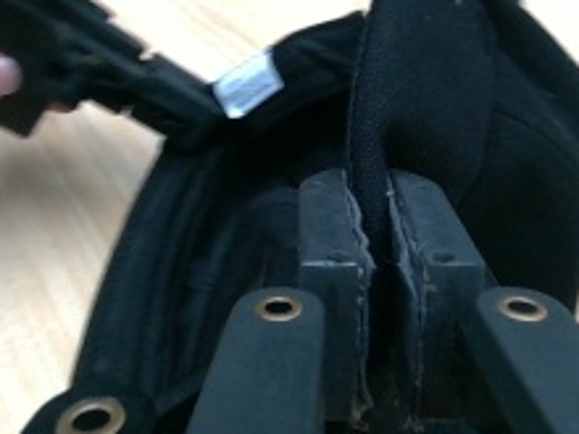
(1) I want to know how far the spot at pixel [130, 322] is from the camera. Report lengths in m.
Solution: 0.211
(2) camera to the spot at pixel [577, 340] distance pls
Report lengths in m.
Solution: 0.063
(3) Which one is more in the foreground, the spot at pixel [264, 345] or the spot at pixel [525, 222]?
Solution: spot at pixel [264, 345]
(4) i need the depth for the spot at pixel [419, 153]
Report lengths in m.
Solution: 0.119
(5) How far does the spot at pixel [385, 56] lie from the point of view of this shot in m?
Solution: 0.110
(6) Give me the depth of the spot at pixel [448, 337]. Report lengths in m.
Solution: 0.076
